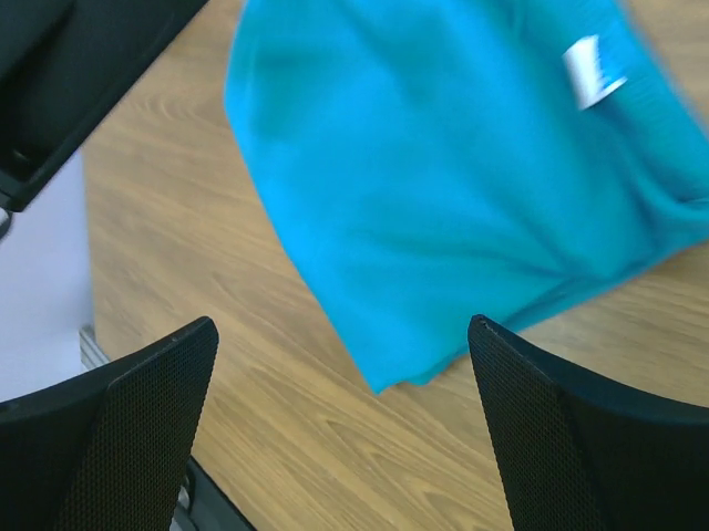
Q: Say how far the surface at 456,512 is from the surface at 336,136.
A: The straight-line distance between the surface at 456,512 and the surface at 336,136 is 9.1 inches.
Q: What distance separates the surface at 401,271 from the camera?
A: The depth of the surface at 401,271 is 9.0 inches.
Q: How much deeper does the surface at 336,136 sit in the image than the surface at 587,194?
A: Relative to the camera, the surface at 336,136 is deeper than the surface at 587,194 by 2.9 inches.
